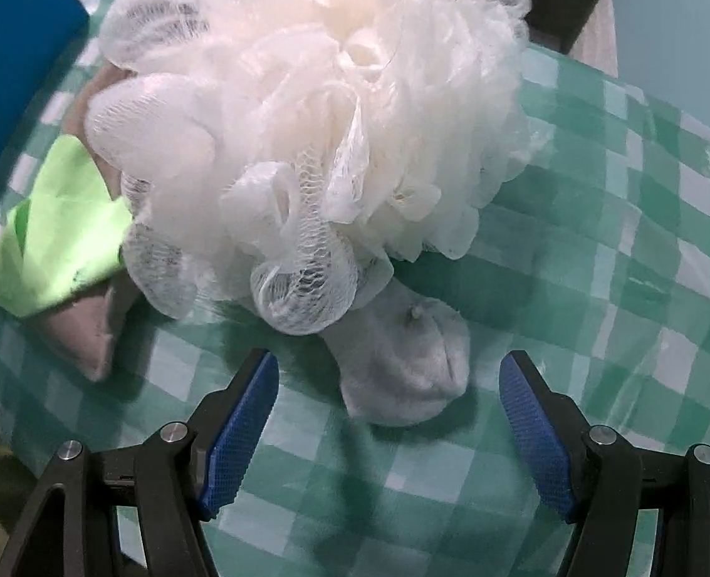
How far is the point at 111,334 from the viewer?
0.17 m

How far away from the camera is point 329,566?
0.16 m

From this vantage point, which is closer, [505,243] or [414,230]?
[414,230]

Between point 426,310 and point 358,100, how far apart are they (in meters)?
0.10

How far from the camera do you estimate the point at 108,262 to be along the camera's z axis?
0.15m

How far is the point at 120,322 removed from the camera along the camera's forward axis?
6.81 inches

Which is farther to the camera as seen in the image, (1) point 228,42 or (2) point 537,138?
(2) point 537,138

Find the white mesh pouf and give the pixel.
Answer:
(316, 103)

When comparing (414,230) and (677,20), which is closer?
(414,230)

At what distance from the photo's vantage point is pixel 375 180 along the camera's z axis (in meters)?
0.09

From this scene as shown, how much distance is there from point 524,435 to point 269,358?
0.253 ft

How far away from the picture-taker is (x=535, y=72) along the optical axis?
0.20m

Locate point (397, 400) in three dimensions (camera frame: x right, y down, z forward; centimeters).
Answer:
(1.5, 4.2, 14.0)

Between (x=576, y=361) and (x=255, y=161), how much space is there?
172 millimetres

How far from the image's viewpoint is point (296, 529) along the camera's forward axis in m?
0.17

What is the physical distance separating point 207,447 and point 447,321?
109mm

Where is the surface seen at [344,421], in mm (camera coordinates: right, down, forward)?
(-5, 63, 174)

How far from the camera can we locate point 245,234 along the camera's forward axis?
0.275ft
